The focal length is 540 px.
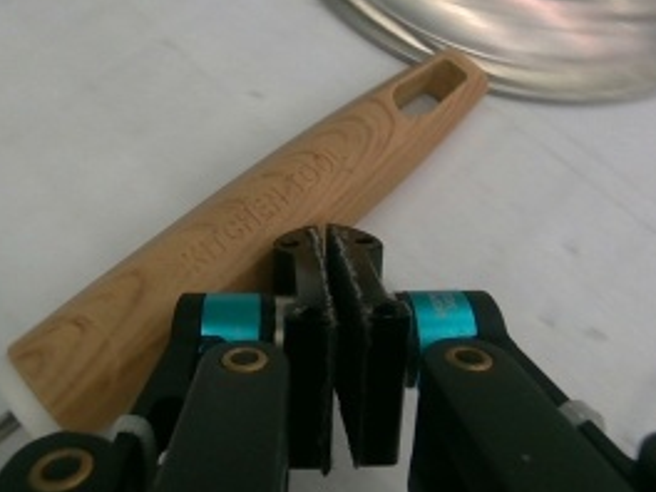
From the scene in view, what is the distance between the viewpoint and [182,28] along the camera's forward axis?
0.452 feet

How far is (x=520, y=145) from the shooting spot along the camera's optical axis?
0.138 metres

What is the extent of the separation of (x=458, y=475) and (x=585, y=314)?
2.82 inches

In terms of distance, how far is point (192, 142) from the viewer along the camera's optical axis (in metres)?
0.124

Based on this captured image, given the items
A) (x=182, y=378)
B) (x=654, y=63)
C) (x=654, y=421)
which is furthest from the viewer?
(x=654, y=63)

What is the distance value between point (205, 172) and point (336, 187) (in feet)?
0.117

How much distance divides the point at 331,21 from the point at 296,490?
0.116m

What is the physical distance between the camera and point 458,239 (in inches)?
4.86

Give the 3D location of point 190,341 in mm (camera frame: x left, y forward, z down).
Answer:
(19, 74, 13)

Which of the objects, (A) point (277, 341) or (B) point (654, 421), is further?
(B) point (654, 421)

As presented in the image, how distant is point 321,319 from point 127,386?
32 millimetres

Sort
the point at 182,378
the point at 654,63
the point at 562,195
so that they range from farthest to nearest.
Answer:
the point at 654,63, the point at 562,195, the point at 182,378

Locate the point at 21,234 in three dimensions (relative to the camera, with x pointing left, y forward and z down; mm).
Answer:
(65, 107, -2)

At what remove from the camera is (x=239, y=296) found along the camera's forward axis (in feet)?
0.261

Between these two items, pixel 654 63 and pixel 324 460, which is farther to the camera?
pixel 654 63

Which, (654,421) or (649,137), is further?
(649,137)

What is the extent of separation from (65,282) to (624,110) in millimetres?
142

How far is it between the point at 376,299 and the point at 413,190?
0.056 m

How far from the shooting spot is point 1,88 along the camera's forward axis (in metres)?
0.122

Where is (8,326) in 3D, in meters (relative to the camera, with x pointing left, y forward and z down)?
(0.063, 0.099, 0.016)

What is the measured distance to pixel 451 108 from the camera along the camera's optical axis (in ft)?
0.437

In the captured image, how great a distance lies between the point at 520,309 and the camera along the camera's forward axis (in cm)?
11.9

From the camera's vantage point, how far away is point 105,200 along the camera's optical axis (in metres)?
0.114
